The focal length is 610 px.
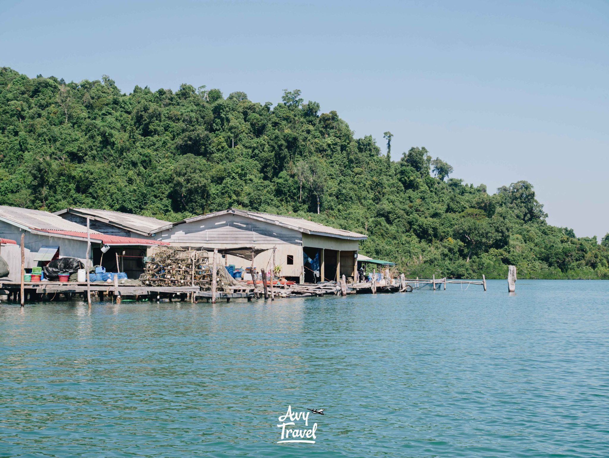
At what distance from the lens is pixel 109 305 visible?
102ft

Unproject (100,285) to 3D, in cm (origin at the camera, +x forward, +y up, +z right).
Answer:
(3334, -309, -1124)

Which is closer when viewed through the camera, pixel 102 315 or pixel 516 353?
pixel 516 353

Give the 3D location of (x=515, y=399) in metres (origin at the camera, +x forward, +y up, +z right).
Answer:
(12.65, -3.55, 4.41)

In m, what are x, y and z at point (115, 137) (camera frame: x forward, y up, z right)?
(77.06, 11.68, -24.02)

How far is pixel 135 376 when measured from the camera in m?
14.1

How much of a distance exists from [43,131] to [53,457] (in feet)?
242

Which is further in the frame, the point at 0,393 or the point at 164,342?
the point at 164,342

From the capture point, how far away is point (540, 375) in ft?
49.4

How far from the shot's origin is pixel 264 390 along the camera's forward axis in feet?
42.6

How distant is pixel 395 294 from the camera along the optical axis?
4888 centimetres

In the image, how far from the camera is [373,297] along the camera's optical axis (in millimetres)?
43562

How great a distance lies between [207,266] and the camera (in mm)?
35406

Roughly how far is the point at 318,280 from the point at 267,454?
36.9 meters

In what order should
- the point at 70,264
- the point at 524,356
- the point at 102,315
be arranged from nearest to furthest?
the point at 524,356 < the point at 102,315 < the point at 70,264

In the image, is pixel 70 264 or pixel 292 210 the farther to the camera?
pixel 292 210

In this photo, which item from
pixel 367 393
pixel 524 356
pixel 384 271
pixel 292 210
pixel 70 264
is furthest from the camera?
pixel 292 210

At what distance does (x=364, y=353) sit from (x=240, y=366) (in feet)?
13.8

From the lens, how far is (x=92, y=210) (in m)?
44.7

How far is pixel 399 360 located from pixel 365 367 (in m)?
1.57

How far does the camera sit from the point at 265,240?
40844 millimetres

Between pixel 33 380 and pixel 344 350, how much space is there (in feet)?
28.7

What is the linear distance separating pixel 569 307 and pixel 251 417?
3249 cm
